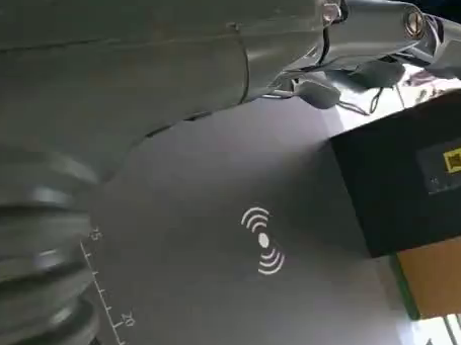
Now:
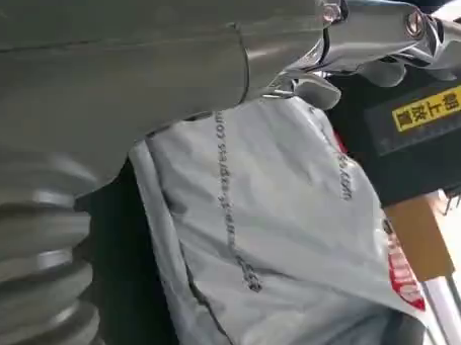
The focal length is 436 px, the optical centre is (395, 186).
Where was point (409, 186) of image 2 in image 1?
[455, 225]
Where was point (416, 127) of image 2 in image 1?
out of view
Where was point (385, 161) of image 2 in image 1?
[434, 199]
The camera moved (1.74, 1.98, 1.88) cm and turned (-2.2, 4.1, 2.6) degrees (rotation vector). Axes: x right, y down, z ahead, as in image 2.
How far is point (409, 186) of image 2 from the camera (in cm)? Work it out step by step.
In image 1: (455, 225)
Lens distortion: small
Without the rotation = (455, 225) rotated by (2.2, -4.1, -2.6) degrees = (425, 206)
Parallax in y = 206 − 186 = 20 px
Pixels from centre = 206 − 186 = 20 px
Depth = (focal length × move down − pixels from centre × move ahead) ÷ parallax = (436 × 1.98 − 20 × 1.88) ÷ 20 = (863.28 − 37.6) ÷ 20 = 825.68 ÷ 20 = 41.3 cm
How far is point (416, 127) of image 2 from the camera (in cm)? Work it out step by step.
In image 1: out of view, so can't triangulate
Estimated depth ≈ 39.9 cm
